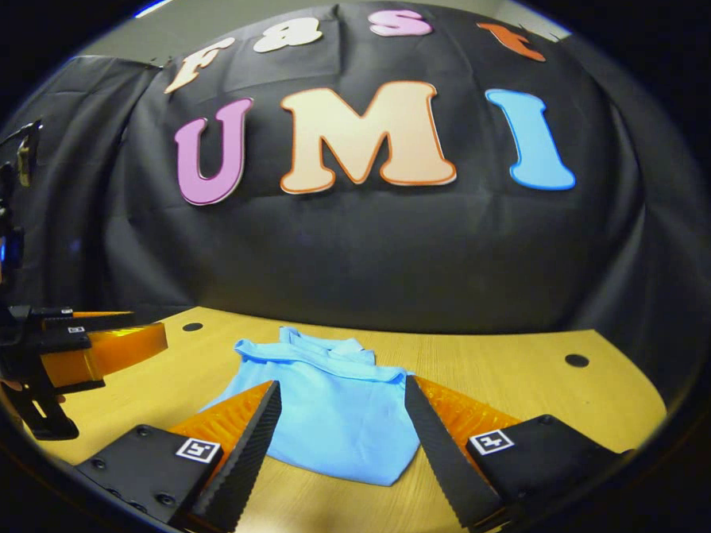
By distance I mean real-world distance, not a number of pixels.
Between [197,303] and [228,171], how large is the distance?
456mm

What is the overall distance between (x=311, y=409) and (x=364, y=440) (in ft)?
0.298

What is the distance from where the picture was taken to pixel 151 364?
1.094 feet

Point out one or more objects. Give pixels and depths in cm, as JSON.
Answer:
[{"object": "shirt", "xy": [333, 414], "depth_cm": 27.5}, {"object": "table", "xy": [507, 377], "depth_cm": 31.7}]

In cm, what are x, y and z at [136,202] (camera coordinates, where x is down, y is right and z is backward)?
(-24.9, -71.7, -57.7)

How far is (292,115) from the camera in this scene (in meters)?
0.481

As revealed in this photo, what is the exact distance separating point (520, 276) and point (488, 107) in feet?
1.418

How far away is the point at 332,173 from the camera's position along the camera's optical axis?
0.493 metres

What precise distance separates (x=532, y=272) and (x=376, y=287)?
1.129ft

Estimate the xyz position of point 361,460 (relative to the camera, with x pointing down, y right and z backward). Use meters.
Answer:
(0.227, 0.010, -0.190)

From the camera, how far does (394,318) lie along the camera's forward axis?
0.545 metres

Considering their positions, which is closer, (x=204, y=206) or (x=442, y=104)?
(x=442, y=104)

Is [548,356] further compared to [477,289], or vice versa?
[477,289]

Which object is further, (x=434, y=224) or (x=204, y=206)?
(x=204, y=206)

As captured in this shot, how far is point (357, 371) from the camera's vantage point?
1.220 ft

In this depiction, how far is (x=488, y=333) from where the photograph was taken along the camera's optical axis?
1.633 feet

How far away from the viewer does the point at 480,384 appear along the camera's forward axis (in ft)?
1.036

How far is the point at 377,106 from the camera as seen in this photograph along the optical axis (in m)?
0.456
